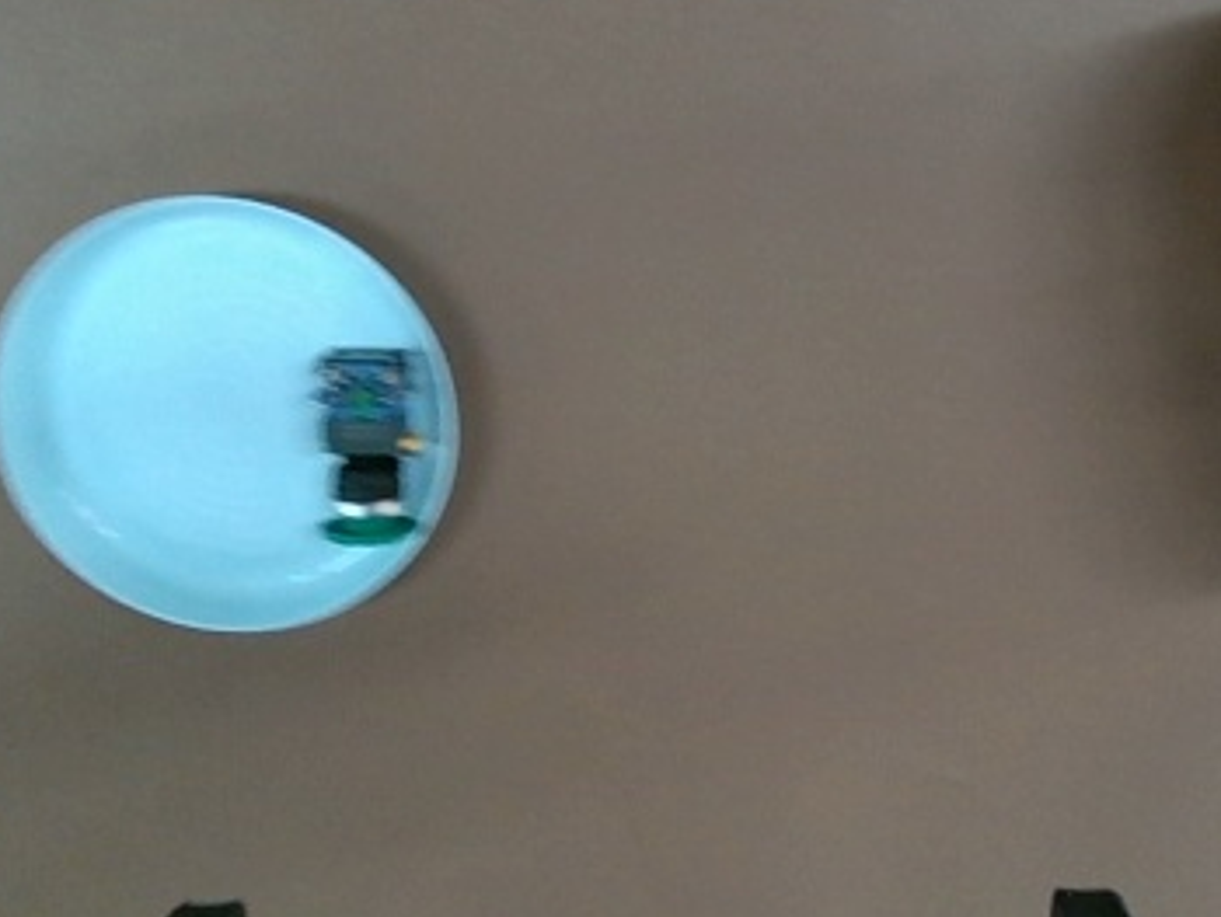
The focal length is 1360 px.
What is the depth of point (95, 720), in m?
0.596
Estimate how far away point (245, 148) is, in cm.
54.0
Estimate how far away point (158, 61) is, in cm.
52.9
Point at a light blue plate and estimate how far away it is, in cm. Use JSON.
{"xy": [155, 420], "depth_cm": 56.1}
